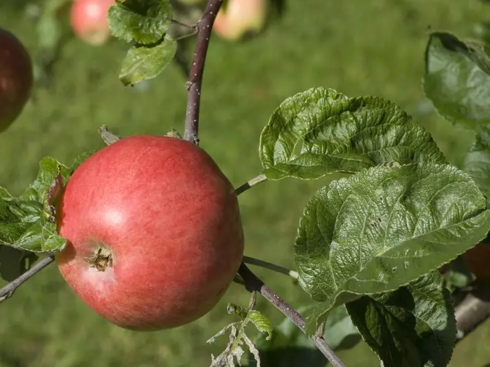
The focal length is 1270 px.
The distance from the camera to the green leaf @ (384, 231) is 19.2 inches.
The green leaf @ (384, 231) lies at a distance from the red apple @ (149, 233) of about 3.6 inches.
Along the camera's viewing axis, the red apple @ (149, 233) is 19.8 inches out.
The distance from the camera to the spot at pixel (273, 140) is 20.7 inches.
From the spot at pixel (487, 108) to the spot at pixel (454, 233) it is 6.2 inches.
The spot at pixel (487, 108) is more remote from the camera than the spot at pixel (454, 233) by 5.3 inches.
